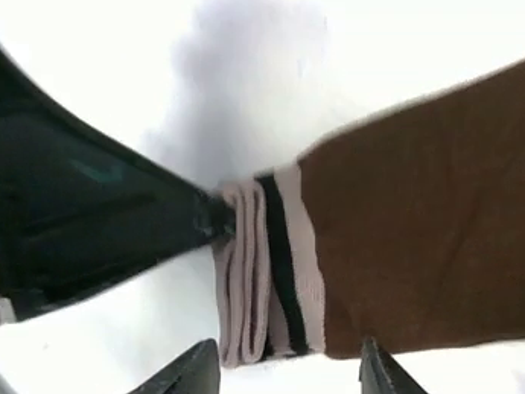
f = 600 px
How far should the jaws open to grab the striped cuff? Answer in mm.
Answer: 40
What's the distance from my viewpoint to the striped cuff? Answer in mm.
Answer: 228
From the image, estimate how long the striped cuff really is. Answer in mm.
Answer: 71
